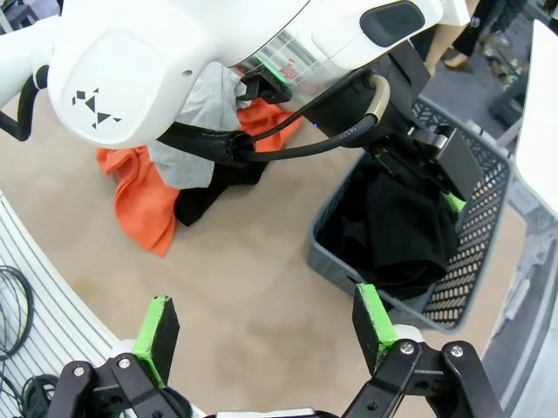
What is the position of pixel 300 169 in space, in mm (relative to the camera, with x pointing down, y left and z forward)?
(-76, -34, 524)

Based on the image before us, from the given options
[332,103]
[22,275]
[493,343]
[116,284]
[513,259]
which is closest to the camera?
[332,103]

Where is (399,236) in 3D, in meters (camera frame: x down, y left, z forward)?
(0.022, -0.124, 0.311)

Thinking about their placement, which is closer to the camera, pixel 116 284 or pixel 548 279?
pixel 116 284

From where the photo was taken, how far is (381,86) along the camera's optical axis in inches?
7.07

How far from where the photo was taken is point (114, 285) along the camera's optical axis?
439mm

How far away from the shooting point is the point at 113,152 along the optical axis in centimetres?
46.5

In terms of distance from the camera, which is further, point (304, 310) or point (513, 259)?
point (513, 259)

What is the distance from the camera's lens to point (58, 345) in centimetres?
51.8

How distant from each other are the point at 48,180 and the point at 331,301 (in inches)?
22.09

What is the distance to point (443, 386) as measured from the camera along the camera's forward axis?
0.086m

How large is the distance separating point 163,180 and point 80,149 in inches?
9.62

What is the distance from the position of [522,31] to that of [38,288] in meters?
4.019

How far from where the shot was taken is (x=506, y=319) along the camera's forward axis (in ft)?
4.196

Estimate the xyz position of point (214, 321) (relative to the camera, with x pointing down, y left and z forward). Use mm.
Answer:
(152, 92, 429)

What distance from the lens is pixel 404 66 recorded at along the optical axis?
0.714 feet

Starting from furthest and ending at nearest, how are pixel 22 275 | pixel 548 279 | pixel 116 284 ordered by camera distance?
1. pixel 548 279
2. pixel 22 275
3. pixel 116 284

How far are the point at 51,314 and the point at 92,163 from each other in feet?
1.138

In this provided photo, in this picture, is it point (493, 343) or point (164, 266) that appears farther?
point (493, 343)

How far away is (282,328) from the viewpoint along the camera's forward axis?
16.95 inches

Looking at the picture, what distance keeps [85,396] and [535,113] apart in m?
1.042

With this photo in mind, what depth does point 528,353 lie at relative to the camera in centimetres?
120.9

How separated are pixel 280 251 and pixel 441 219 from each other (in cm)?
24.1
